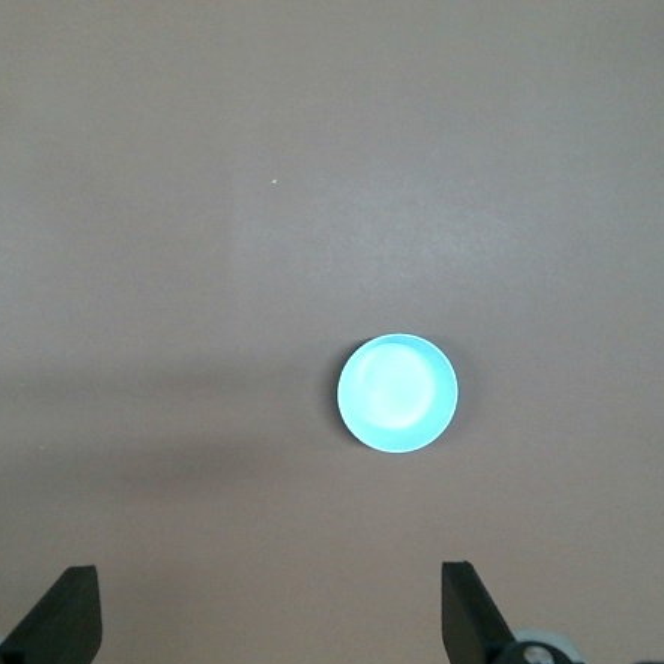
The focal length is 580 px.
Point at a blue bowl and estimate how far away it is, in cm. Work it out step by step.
Pixel: (396, 393)
Endpoints: (342, 420), (452, 365)
Apparent size = √((452 - 342)² + (420 - 365)²) = 123 px
True size ≈ 12.5 cm
Depth = focal length · true size / apparent size = 580 · 12.5 / 123 = 58.9 cm
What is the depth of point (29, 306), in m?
0.610
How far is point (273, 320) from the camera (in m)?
0.611
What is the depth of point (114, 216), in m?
0.599
